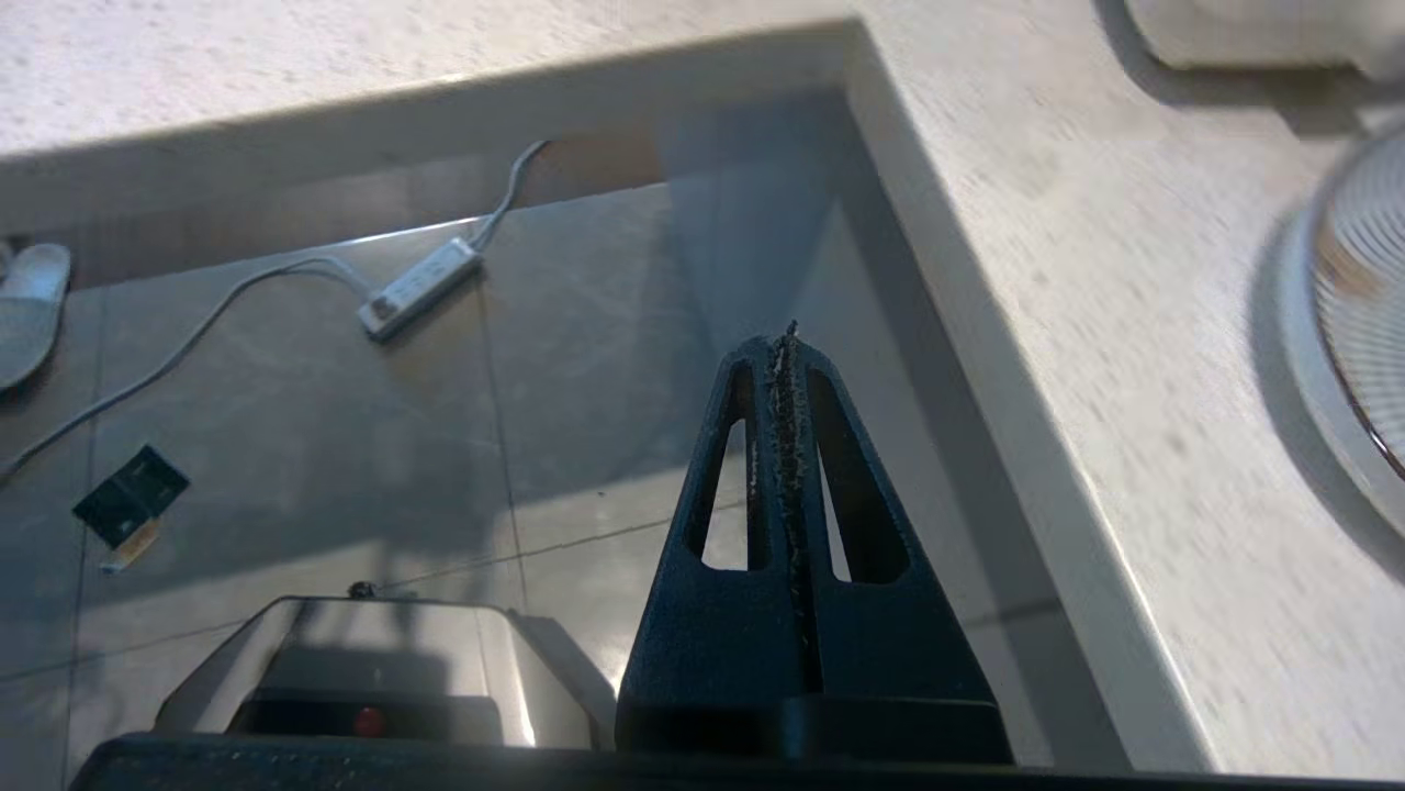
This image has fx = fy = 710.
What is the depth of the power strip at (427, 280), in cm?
107.0
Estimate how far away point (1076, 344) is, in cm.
22.5
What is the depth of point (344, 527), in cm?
97.4
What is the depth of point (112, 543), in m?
0.945
